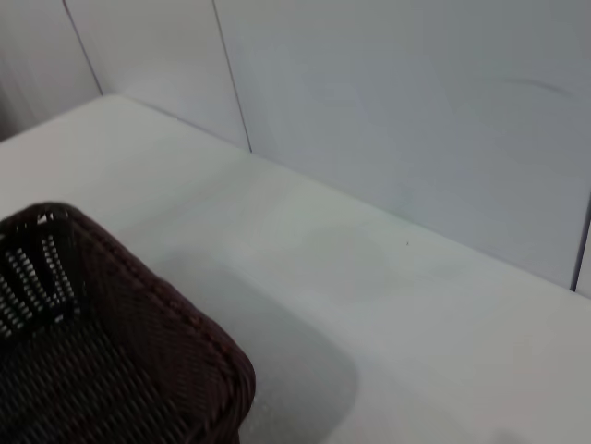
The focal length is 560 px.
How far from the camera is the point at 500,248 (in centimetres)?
58.1

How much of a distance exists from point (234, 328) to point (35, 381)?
0.638 ft

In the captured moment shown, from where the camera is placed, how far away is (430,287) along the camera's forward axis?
0.57 metres

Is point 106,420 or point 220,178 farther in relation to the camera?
point 220,178

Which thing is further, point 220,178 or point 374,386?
point 220,178

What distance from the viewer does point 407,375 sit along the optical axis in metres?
0.50

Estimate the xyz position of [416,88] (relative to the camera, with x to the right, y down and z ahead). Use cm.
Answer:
(10.9, -12.9, 53.8)

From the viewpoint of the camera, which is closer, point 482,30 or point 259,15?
point 482,30

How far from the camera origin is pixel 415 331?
1.758 ft

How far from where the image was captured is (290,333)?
0.56 metres

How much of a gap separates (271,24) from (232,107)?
0.18 metres

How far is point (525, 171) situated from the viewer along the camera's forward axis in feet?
1.66

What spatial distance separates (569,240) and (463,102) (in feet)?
0.52

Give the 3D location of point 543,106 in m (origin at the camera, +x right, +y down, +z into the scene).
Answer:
(0.197, -0.095, 0.459)

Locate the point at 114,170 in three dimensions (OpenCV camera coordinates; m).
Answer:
(-0.280, -0.079, 0.843)

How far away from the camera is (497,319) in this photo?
0.53m

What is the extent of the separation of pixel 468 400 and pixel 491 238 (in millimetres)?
179

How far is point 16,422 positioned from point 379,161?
0.45 metres

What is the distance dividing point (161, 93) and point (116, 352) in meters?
0.49

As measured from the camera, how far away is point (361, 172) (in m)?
0.67

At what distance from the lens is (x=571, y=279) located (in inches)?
21.26
